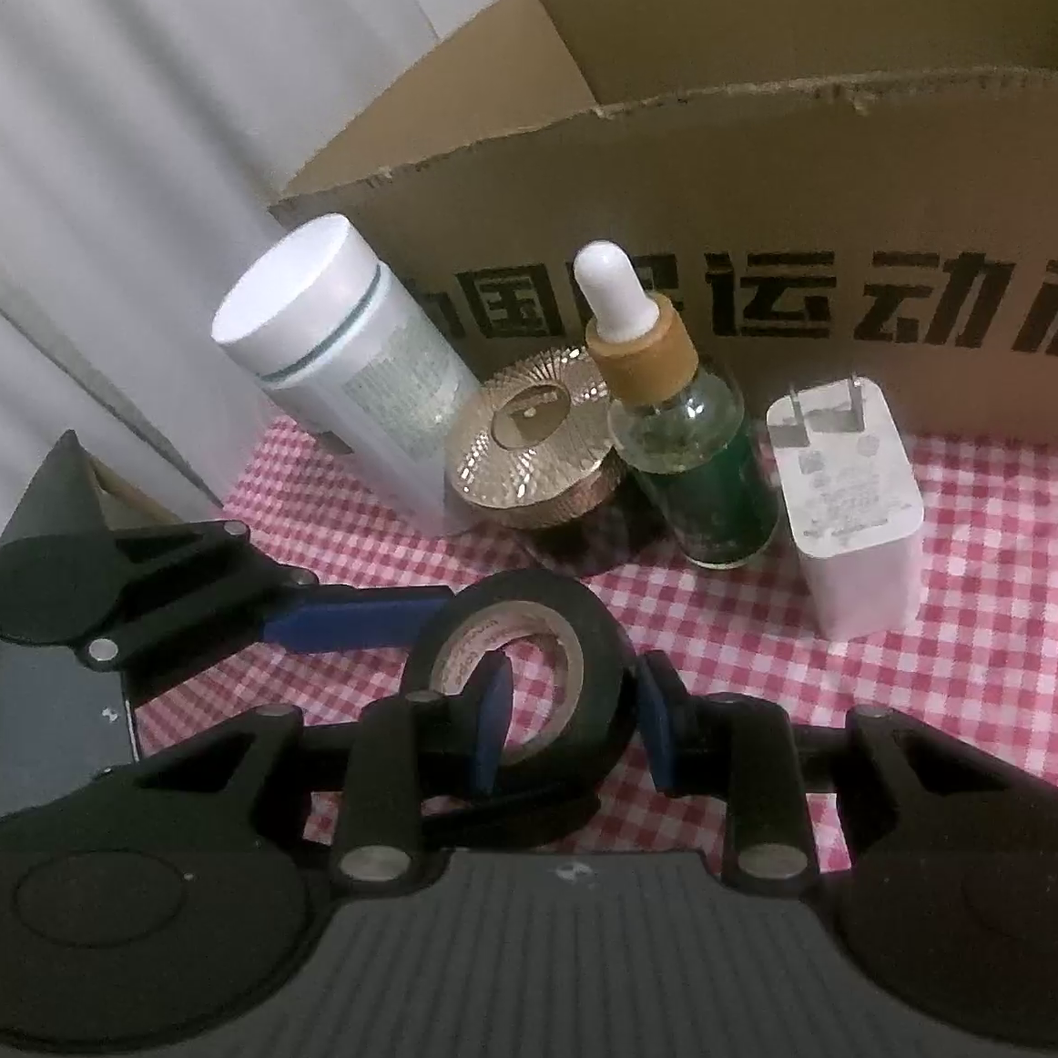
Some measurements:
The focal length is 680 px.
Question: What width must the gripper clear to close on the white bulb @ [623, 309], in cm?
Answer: 1.1 cm

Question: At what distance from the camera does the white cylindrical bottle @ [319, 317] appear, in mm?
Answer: 161 mm

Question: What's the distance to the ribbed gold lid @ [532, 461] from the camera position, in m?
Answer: 0.179 m

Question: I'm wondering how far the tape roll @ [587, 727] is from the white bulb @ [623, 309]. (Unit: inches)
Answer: 3.3 in

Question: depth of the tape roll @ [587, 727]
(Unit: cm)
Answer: 13.7 cm

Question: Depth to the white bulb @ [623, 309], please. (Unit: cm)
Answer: 12.6 cm

